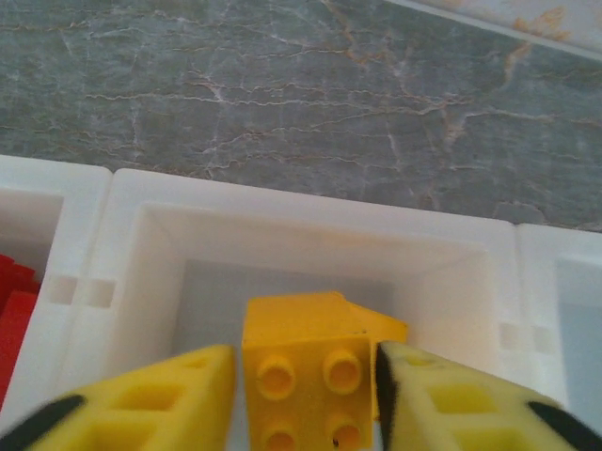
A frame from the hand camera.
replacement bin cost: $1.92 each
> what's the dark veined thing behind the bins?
a marble-look surface
> Estimate how far from the lens point (382, 23) is. Measure in meters.
~0.233 metres
> Report the depth value at point (86, 421). Measure in meters.
~0.059 metres
> Can you tell how far point (289, 92) is from the camera? Measure in meters.
~0.210 metres
> Which is closer to the camera if you compare the translucent white tray at (122, 202) and point (561, 198)?
The translucent white tray at (122, 202)
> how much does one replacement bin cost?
A replacement bin costs $1.92.
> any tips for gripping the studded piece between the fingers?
Close the fingers on its flat sides and lift it straight up so it clears the bin walls.
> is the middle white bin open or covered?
open at the top
